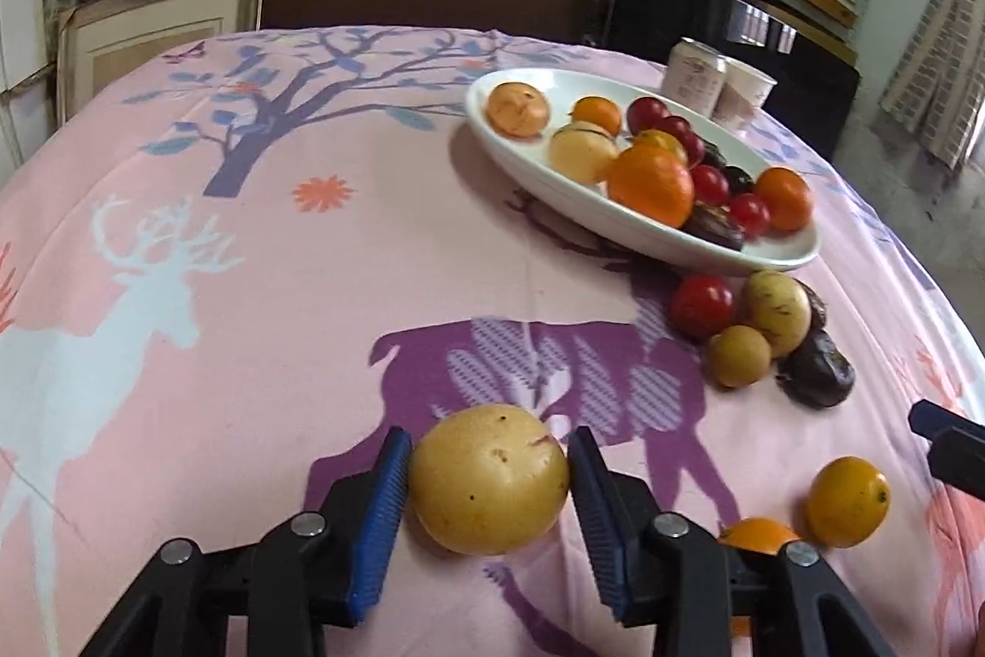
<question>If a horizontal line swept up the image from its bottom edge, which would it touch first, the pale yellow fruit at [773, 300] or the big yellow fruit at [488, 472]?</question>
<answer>The big yellow fruit.</answer>
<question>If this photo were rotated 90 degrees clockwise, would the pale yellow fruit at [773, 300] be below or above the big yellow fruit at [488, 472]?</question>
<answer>Below.</answer>
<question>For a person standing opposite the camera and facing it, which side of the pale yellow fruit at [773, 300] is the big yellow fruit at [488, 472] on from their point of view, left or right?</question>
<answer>Right.</answer>
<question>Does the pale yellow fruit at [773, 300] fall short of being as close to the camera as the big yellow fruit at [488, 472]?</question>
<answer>Yes.</answer>
